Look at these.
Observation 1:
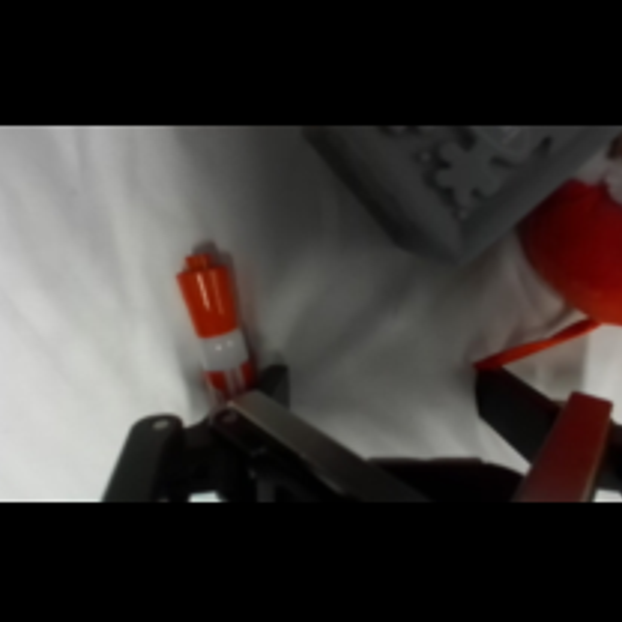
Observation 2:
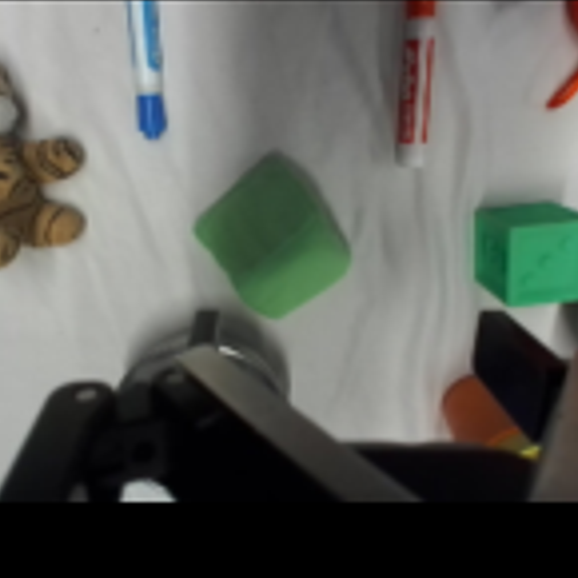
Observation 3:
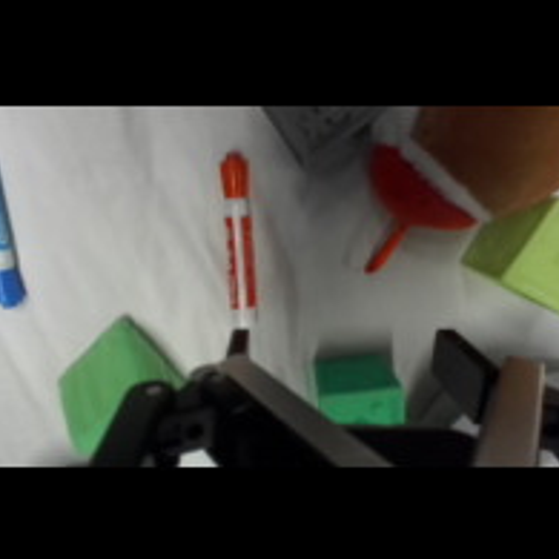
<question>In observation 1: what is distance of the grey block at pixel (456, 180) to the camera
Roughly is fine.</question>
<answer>9 cm</answer>
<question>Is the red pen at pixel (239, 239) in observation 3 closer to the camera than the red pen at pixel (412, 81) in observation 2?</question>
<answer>Yes</answer>
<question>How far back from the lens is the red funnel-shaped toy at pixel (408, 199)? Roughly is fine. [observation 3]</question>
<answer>21 cm</answer>
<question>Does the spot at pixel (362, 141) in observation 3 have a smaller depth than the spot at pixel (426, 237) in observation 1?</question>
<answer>No</answer>
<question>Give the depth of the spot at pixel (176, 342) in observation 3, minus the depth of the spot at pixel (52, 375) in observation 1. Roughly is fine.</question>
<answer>13 cm</answer>
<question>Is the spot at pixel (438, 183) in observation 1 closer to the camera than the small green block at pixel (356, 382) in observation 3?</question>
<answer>Yes</answer>
